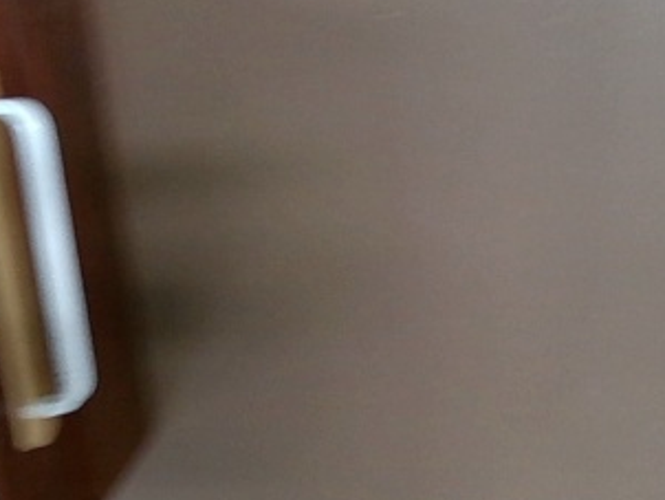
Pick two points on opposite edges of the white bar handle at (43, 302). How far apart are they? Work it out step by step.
Real size ≈ 17.1 cm
Edge pixels: (6, 100), (63, 412)
Apparent size = √((63 − 6)² + (412 − 100)²) = 317 px
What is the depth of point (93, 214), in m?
0.54
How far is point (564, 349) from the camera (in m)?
0.54
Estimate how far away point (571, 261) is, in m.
0.52
